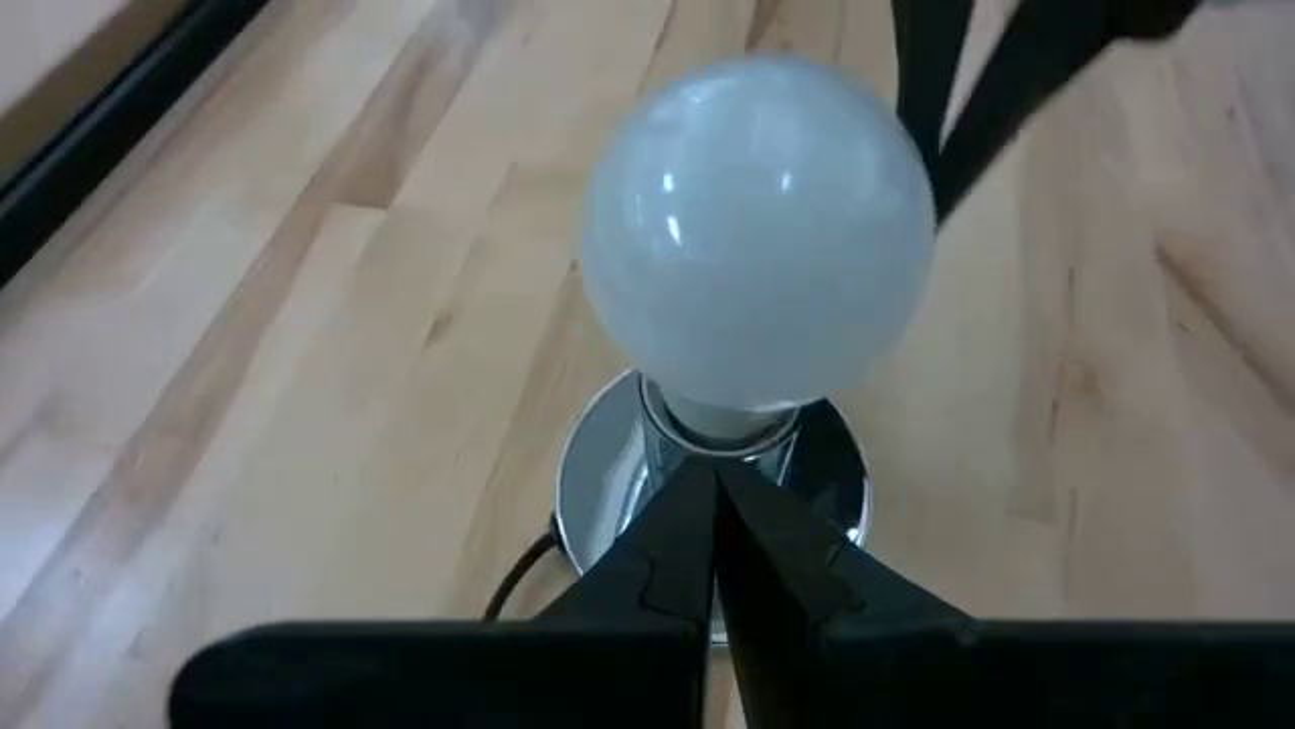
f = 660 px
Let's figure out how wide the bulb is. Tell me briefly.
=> Best guess: 2.2 inches.
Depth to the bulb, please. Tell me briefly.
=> Maybe 3.5 inches.
